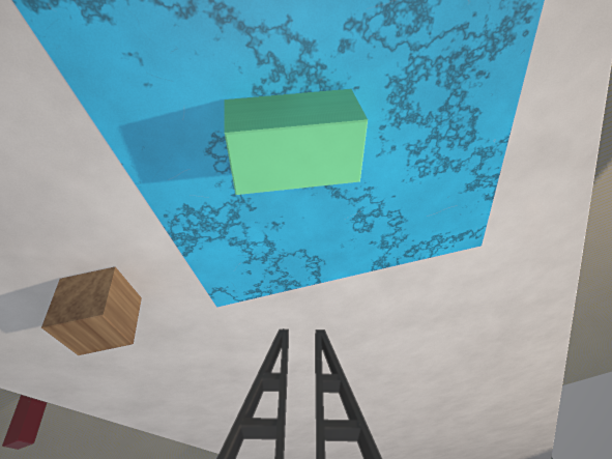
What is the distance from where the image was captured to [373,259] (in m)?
0.359

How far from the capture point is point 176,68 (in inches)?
8.16

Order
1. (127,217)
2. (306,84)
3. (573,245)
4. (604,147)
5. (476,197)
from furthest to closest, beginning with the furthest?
(604,147) → (573,245) → (476,197) → (127,217) → (306,84)

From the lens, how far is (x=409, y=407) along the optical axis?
696 mm

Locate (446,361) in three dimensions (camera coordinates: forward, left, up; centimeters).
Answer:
(56.4, -21.0, -19.6)

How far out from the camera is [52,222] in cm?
26.9

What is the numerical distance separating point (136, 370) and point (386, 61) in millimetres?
428

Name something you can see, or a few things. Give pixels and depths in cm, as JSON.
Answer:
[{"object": "block", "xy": [294, 140], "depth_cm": 20.6}, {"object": "cube", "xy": [93, 312], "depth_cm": 28.1}]

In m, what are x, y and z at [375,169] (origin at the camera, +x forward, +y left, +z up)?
(0.281, -0.052, 0.045)

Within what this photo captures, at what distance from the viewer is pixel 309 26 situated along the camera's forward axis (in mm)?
203

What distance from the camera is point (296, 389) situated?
55.5 cm

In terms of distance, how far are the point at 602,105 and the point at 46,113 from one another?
36.7cm

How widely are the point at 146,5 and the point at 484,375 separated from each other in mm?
685

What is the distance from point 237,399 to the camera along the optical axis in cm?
55.0

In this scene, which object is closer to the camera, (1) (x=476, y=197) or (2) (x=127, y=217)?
(2) (x=127, y=217)

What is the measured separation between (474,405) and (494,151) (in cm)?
64.2

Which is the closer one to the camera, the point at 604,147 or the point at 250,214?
the point at 250,214

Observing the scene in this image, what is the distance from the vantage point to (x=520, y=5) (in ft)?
0.700
